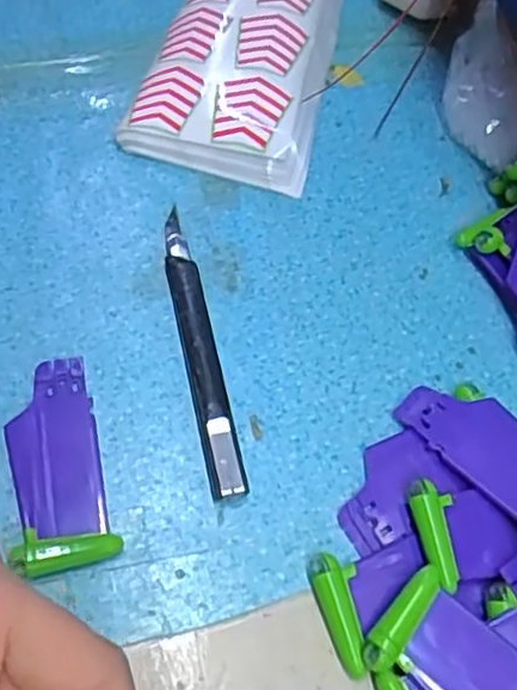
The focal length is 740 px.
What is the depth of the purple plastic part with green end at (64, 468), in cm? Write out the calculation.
Opposite edges: (41, 362), (86, 567)
Actual span across the view ≈ 9.0 cm
Apparent span = √((86 - 41)² + (567 - 362)²) = 210 px
Depth = focal length · actual span / apparent span = 740 · 9.0 / 210 = 31.7 cm
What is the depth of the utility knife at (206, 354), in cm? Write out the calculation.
Opposite edges: (171, 209), (236, 500)
Actual span across the view ≈ 14.3 cm
Apparent span = √((236 - 171)² + (500 - 209)²) = 298 px
Depth = focal length · actual span / apparent span = 740 · 14.3 / 298 = 35.5 cm
